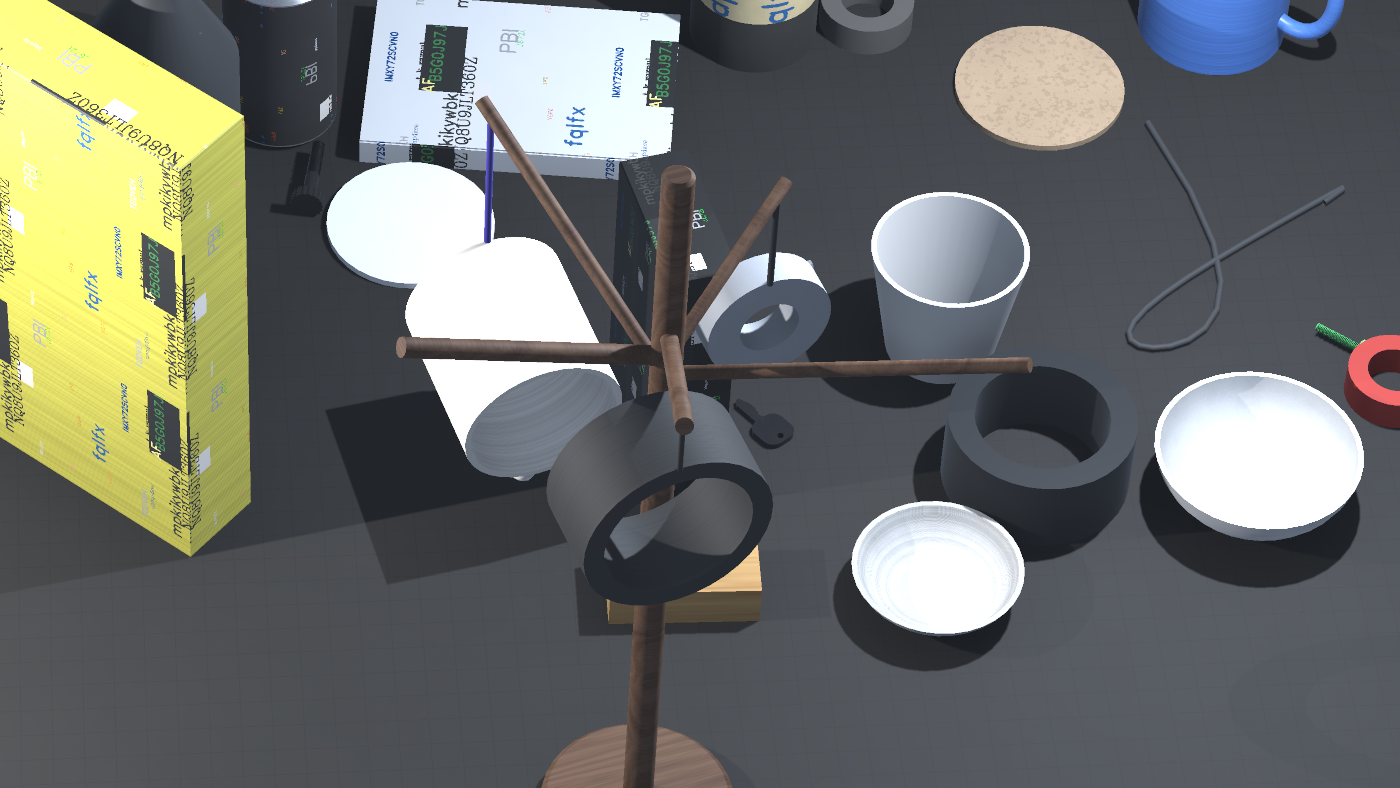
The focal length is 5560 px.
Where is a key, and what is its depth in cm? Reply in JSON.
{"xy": [767, 426], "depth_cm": 311.6}
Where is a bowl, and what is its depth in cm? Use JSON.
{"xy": [938, 568], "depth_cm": 305.2}
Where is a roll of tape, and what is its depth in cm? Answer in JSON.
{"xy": [776, 329], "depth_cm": 279.1}
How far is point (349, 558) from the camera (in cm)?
304.1
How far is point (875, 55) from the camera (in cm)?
332.4
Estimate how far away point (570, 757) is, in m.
2.939
